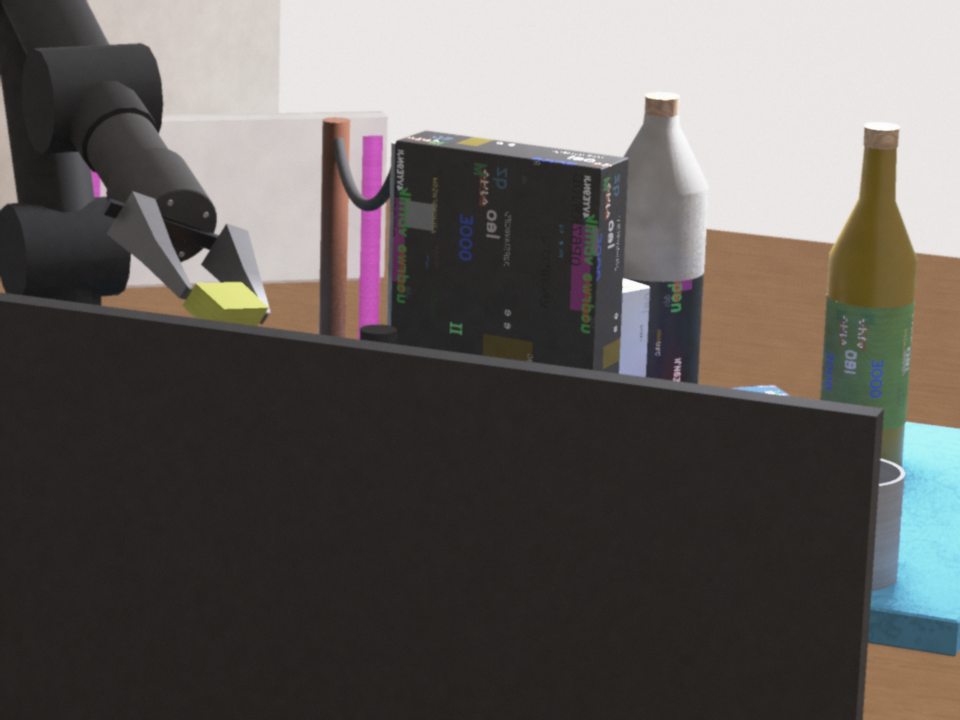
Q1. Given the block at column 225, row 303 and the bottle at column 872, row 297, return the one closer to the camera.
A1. block

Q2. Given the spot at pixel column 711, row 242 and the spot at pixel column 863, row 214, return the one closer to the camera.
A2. spot at pixel column 863, row 214

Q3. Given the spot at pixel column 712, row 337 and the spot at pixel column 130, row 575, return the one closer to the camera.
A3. spot at pixel column 130, row 575

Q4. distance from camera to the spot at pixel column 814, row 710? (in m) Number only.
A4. 2.04

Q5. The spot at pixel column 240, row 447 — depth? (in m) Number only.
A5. 2.14

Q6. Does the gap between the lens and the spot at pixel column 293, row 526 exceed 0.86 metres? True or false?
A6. True

